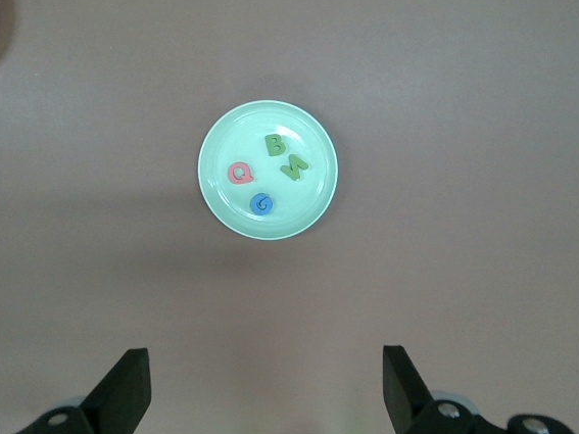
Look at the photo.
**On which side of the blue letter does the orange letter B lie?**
The letter B is green, not orange.

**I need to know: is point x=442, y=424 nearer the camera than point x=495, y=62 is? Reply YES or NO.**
YES.

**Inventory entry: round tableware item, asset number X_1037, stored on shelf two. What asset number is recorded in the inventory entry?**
X_1037

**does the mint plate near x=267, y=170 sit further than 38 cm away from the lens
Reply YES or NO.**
YES.

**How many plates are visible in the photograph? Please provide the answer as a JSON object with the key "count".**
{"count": 1}

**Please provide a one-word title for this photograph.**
Letters

